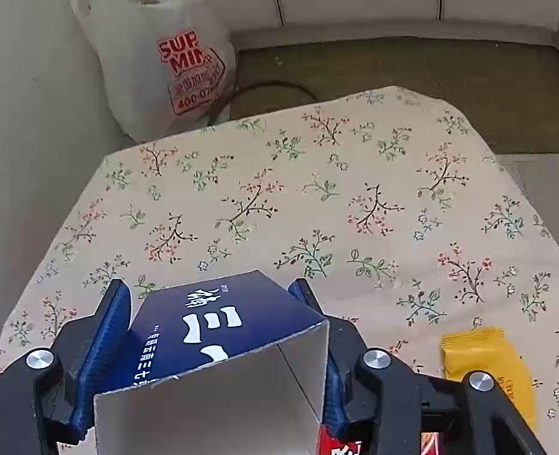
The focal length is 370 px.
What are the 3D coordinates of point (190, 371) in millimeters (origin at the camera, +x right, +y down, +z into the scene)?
(-18, 31, 74)

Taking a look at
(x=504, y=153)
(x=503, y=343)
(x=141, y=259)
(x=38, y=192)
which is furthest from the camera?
(x=504, y=153)

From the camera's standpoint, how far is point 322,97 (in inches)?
30.90

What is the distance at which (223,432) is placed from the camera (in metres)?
0.074

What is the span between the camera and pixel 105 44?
60.4 centimetres

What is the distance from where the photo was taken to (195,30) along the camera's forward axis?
2.136 ft

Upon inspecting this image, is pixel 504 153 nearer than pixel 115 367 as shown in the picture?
No

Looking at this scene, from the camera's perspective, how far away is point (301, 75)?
0.830 metres

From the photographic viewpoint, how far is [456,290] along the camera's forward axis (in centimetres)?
29.6

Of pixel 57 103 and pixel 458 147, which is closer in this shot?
pixel 458 147

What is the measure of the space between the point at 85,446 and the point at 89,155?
600 mm

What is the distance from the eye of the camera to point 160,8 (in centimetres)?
57.2

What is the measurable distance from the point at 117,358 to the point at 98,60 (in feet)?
2.617

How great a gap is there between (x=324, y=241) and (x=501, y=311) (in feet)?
0.591

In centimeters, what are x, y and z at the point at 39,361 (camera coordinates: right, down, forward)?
(-5.3, 3.2, 6.7)

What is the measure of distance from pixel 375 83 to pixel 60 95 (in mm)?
677

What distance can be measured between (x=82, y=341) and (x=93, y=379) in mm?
13

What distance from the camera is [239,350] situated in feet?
0.264

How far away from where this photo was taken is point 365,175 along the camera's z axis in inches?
14.43

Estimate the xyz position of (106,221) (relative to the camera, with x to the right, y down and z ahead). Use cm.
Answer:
(-19.4, -0.5, 38.6)

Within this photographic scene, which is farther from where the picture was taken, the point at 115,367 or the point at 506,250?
the point at 506,250

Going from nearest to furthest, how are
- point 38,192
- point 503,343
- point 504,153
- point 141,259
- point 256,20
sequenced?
point 503,343
point 141,259
point 38,192
point 504,153
point 256,20

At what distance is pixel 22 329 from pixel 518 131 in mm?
939
